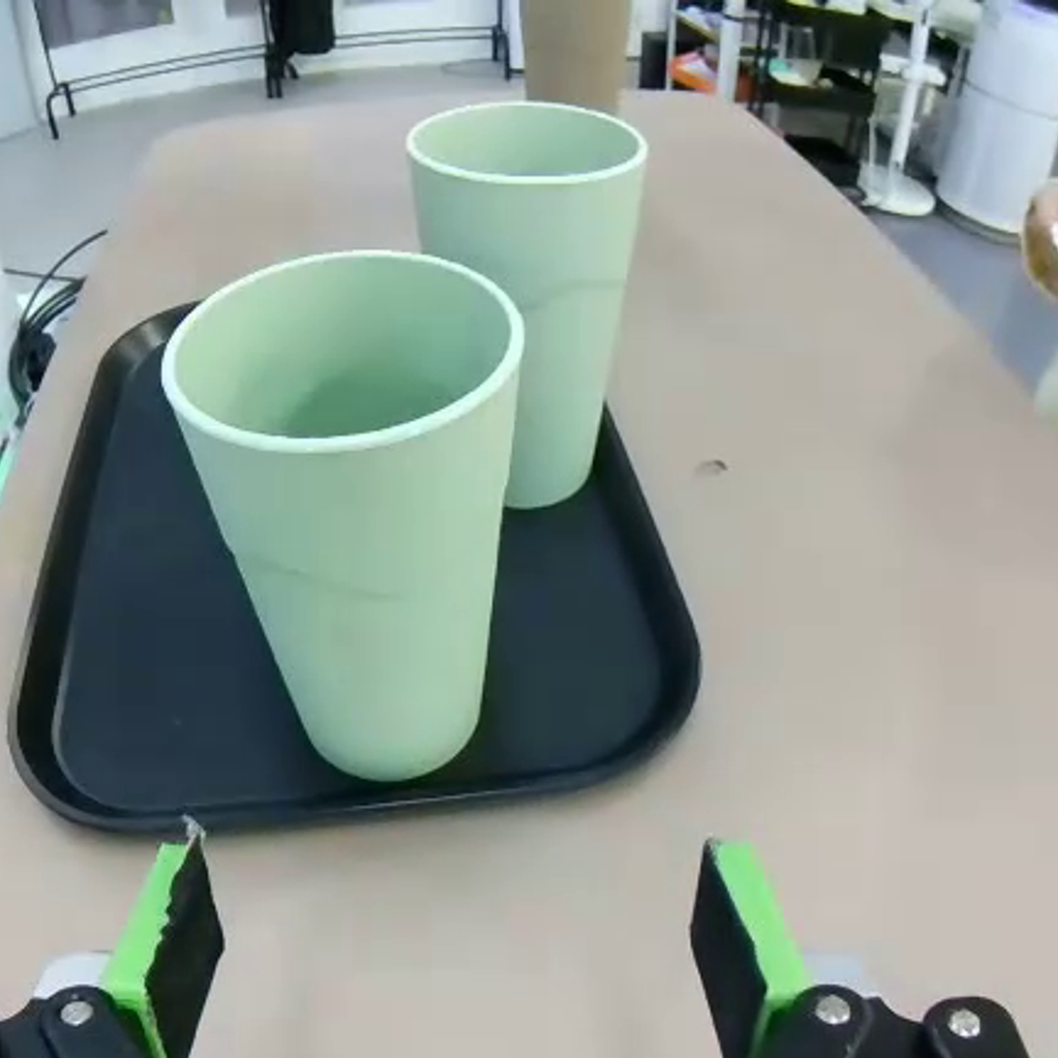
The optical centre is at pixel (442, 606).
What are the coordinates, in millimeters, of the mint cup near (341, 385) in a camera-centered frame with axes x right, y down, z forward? -30, -68, 261
